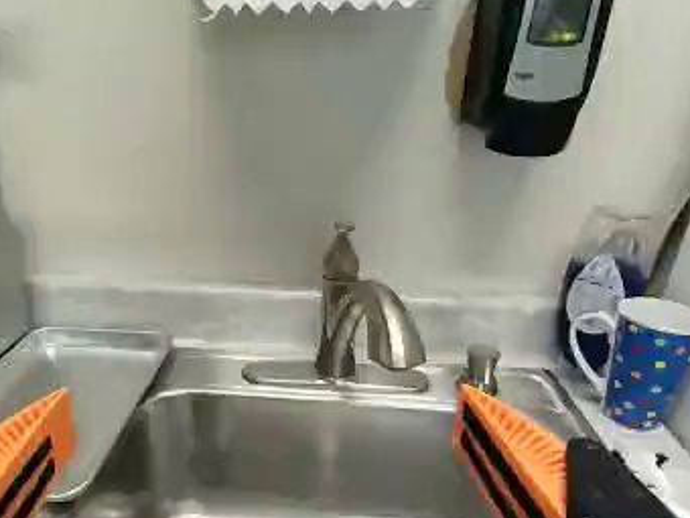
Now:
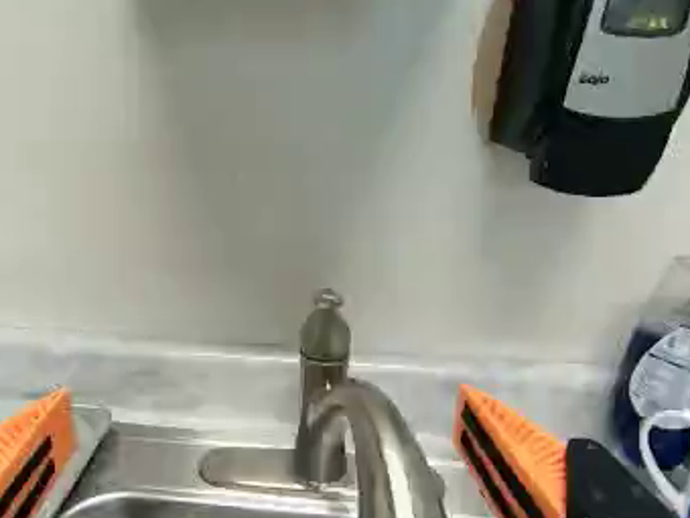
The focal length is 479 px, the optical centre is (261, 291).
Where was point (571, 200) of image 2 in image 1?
[516, 162]
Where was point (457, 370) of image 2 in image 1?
[442, 300]
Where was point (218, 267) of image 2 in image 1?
[254, 221]
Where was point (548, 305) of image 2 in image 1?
[507, 248]
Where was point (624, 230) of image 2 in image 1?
[560, 187]
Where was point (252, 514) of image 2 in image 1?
[286, 401]
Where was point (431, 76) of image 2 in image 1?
[416, 74]
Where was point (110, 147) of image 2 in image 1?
[176, 128]
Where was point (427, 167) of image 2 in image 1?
[414, 142]
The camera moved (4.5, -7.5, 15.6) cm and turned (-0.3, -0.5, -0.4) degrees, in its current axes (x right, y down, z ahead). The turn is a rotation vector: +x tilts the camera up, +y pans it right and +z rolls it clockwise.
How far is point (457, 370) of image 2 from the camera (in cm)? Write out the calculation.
Match in image 1: (442, 300)
Lens distortion: small
Without the rotation = (442, 300) rotated by (0.3, 0.5, 0.4) degrees = (447, 299)
Shift in y = 299 - 370 = -71 px
Pixels from centre = 299 - 291 = 8 px
Depth = (focal length * move down - pixels from centre * move ahead) / shift = (479 * (-7.5) - 8 * 15.6) / (-71) = (-3592.5 - 124.8) / (-71) = -3717.3 / (-71) = 52.4 cm
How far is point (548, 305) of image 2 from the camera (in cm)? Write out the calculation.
Match in image 1: (507, 248)
Lens distortion: small
Without the rotation = (507, 248) rotated by (0.3, 0.5, 0.4) degrees = (513, 247)
Shift in y = 247 - 305 = -58 px
Pixels from centre = 247 - 291 = -44 px
Depth = (focal length * move down - pixels from centre * move ahead) / shift = (479 * (-7.5) - (-44) * 15.6) / (-58) = (-3592.5 - (-686.4)) / (-58) = -2906.1 / (-58) = 50.1 cm
